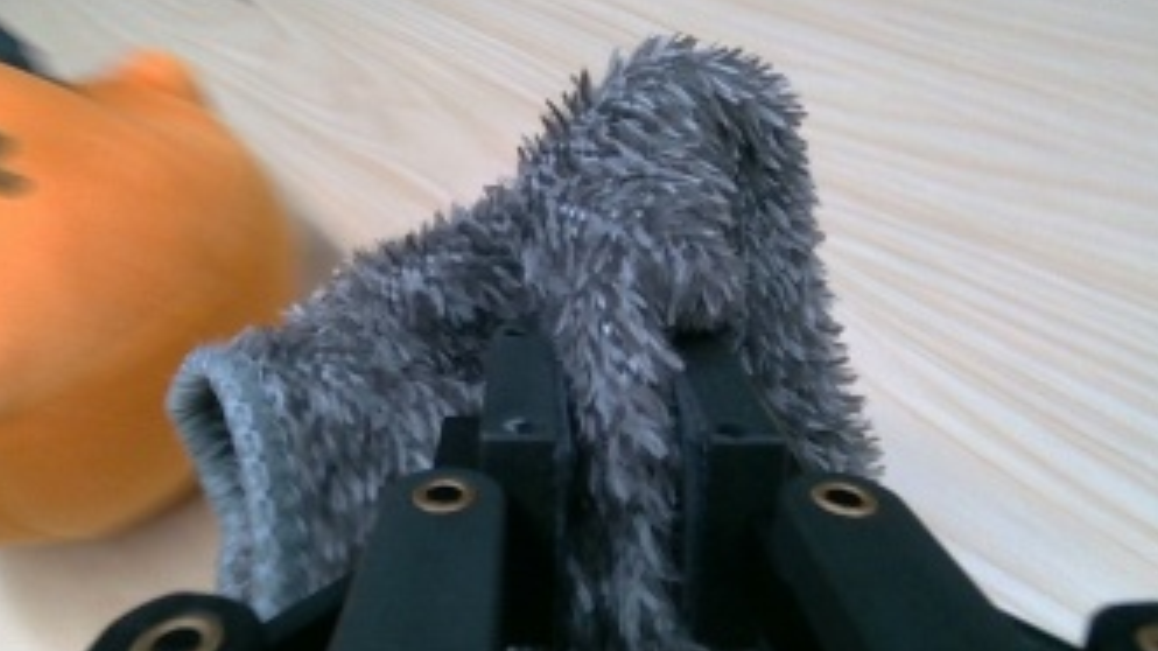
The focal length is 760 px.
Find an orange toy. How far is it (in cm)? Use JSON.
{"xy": [68, 243], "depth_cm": 14.9}
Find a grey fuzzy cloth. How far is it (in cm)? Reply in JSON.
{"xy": [645, 239], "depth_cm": 8.8}
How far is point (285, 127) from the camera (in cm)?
33.0
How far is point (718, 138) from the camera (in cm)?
9.9
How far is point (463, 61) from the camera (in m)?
0.346
